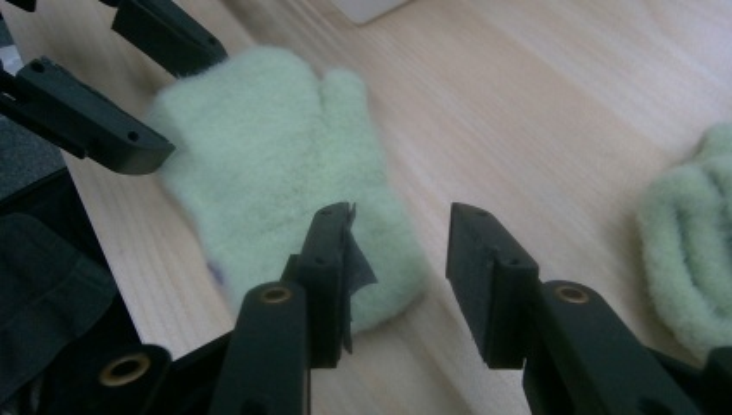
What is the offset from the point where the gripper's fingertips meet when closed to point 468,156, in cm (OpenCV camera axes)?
(3.1, -2.6, 3.3)

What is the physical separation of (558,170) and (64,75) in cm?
16.4

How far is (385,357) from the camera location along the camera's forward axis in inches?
4.56

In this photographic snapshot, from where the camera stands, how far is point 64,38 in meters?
0.189

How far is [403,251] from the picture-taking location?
10.2 cm

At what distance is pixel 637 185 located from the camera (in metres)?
0.136

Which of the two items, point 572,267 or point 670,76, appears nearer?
point 572,267

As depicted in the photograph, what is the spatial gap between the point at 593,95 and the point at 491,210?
0.233 ft

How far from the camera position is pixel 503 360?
75 mm

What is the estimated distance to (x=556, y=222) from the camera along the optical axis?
132 mm

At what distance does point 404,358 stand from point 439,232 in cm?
4.4

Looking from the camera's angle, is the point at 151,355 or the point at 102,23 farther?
the point at 102,23

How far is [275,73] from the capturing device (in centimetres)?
12.8

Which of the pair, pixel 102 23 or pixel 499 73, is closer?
pixel 499 73

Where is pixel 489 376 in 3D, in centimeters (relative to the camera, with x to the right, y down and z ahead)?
(3.7, 5.0, 11.2)

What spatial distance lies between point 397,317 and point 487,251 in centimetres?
4.9

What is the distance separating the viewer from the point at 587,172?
14.0 centimetres

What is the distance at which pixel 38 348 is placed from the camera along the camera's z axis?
0.645 ft

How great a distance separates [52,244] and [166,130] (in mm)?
174

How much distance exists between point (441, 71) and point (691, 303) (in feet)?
0.397

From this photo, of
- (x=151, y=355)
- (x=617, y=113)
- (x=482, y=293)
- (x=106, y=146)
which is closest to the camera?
(x=151, y=355)

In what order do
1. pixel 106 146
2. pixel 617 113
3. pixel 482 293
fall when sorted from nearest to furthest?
pixel 482 293
pixel 106 146
pixel 617 113

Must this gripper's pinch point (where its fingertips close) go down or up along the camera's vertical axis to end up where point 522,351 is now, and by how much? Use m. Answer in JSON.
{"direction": "down", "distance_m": 0.022}

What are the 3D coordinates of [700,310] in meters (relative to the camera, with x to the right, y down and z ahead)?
(0.092, 0.028, 0.102)

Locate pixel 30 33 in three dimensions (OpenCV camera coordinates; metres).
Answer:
(-0.172, -0.089, 0.192)

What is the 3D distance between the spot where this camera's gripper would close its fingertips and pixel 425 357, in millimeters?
41

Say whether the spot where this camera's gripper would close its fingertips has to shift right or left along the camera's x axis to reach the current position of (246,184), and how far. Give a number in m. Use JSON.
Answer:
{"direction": "left", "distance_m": 0.043}
